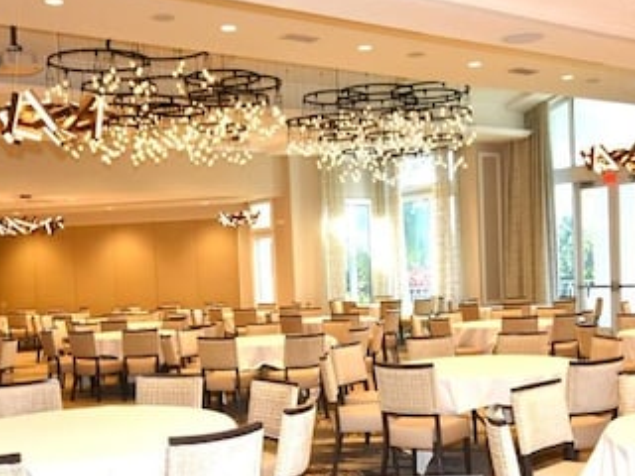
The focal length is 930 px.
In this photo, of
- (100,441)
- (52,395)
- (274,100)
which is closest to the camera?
(100,441)

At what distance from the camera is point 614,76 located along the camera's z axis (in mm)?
13577

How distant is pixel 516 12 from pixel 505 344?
2.89 meters

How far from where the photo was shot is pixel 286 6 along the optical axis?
7502mm

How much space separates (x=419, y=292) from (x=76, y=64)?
10.9 metres

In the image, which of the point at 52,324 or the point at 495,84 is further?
the point at 52,324

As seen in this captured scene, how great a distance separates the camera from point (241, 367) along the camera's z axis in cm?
976

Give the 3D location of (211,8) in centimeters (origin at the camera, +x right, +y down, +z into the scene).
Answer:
(-95, -203, 844)

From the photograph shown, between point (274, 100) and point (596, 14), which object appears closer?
point (596, 14)

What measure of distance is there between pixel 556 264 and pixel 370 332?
27.6ft

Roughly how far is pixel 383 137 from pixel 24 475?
30.7 feet

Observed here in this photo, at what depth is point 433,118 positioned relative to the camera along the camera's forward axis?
12.4 m

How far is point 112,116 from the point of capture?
8.91 m

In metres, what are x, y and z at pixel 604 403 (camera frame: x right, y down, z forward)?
(1.83, 1.06, 5.87)

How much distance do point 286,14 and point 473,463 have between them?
171 inches

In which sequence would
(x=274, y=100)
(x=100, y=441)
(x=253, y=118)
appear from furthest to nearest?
1. (x=274, y=100)
2. (x=253, y=118)
3. (x=100, y=441)

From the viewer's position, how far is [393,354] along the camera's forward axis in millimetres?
14213

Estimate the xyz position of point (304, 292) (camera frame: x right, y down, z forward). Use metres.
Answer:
(-0.29, 1.22, 20.51)

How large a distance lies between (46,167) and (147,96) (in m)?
9.01

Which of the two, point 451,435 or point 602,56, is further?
point 602,56

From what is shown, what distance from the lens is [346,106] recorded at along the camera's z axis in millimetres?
12573

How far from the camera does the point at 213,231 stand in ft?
84.9

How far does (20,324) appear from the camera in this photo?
22.0 m
